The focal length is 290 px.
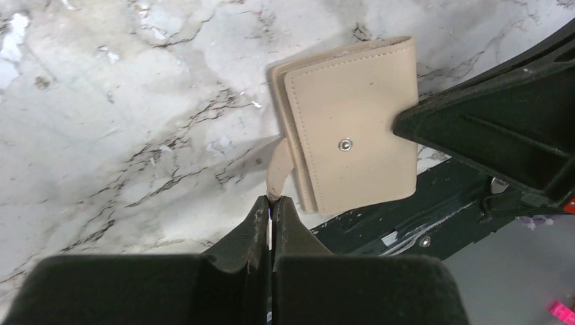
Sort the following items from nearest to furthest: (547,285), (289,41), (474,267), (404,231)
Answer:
(289,41) < (404,231) < (474,267) < (547,285)

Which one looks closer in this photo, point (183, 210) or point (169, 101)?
point (169, 101)

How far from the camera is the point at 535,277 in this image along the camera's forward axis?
43.1 cm

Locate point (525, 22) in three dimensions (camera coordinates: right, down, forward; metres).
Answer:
(0.186, -0.113, 0.229)

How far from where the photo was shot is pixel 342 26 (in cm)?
17.1

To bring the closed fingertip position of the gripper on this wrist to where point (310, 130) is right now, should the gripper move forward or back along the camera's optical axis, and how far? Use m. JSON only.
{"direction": "forward", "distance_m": 0.024}

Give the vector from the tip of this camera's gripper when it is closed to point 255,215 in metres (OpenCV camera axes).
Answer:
(-0.006, 0.000, -0.037)

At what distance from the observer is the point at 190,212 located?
0.582ft

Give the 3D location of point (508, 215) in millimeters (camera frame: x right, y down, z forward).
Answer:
(223, 51, 298)

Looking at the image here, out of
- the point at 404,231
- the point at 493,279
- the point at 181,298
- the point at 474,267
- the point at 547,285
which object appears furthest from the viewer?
the point at 547,285

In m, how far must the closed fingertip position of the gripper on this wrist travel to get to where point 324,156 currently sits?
0.05

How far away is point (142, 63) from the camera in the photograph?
5.45 inches

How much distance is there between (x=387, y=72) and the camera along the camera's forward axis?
160 mm

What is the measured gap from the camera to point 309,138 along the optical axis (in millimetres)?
175

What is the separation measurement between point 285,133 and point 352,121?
0.134ft

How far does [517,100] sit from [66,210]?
230 millimetres

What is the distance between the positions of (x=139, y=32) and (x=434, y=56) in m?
0.19

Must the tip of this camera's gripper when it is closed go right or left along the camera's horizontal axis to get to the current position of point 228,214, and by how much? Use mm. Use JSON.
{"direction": "left", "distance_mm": 33}

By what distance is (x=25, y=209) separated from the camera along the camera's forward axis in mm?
142

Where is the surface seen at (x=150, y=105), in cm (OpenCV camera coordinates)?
(-7.0, -3.0, 14.7)

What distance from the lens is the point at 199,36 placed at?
144 mm

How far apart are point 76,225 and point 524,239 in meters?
0.47

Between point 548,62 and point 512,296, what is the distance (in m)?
0.44

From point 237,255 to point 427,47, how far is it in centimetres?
19.5

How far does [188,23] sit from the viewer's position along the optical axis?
0.14 metres

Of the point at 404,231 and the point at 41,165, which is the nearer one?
the point at 41,165

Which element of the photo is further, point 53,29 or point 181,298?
point 53,29
